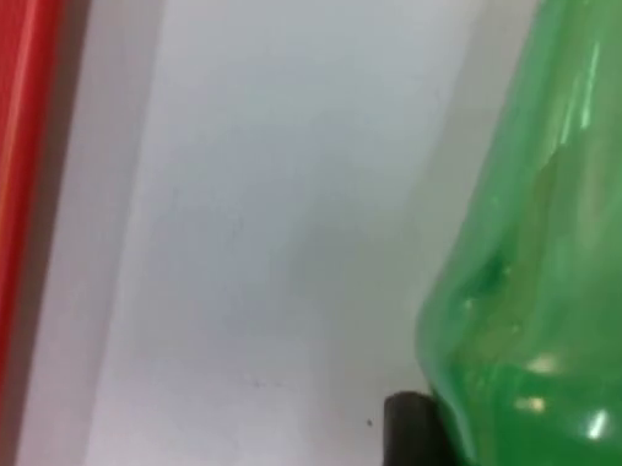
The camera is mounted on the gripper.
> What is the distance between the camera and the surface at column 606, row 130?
12.0 cm
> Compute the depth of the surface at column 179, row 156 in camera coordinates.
13.0 cm
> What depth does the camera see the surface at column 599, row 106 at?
12.0 cm
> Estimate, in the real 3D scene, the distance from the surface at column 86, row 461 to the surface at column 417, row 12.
9.8 cm
